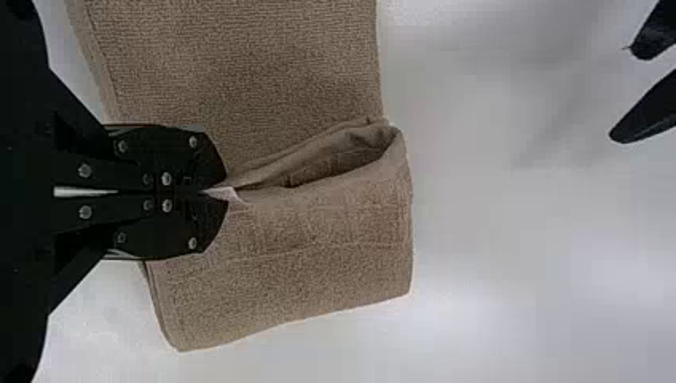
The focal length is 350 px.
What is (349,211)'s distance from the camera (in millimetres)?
222

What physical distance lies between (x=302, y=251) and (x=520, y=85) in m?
0.231

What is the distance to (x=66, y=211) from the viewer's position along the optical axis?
110 mm

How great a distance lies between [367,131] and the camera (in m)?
0.227

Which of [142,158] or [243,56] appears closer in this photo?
[142,158]

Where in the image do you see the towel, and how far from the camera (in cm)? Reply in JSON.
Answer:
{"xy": [302, 254], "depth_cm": 22.7}

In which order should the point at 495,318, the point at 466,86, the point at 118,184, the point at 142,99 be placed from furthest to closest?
the point at 495,318, the point at 466,86, the point at 142,99, the point at 118,184

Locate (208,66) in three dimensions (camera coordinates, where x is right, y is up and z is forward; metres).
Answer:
(-0.085, 0.078, 0.216)

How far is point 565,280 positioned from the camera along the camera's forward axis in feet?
1.234

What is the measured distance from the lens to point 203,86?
219mm

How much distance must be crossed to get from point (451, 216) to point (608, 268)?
223 mm

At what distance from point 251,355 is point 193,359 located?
4.7 centimetres

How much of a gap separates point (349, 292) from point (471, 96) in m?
0.187

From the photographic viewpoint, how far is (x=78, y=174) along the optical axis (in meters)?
0.115

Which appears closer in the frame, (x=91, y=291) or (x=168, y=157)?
(x=168, y=157)

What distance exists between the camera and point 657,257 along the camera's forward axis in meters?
0.404

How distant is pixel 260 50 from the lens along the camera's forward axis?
219 millimetres

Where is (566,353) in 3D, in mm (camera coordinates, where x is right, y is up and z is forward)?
(269, -196, 412)
